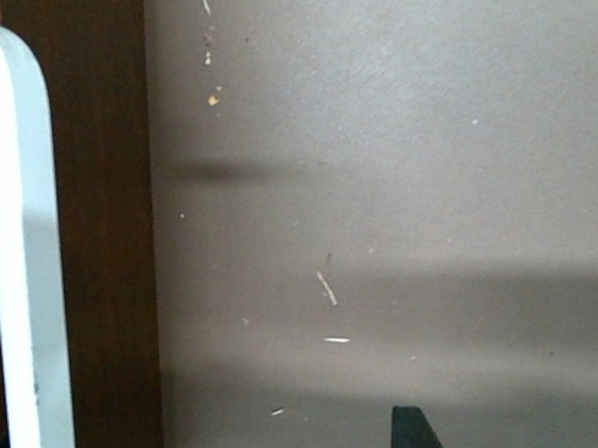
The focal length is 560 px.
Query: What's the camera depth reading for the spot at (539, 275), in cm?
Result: 23.2 centimetres
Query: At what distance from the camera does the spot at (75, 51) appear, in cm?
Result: 19.2 centimetres
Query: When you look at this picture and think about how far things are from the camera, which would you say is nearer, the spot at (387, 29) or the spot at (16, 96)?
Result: The spot at (16, 96)
